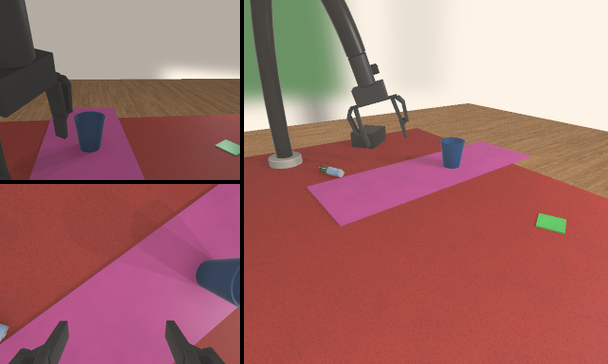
The distance of the cup @ (221,278) from the point at (120,244) is about 14 centimeters.
Judging by eye, the cup @ (221,278) is 23 centimeters from the camera.
Going straight from the point at (228,292) to the point at (172,243) covers 10 centimeters.
As the crow flies, the point at (25,302) to the point at (29,214) is 11 centimeters.
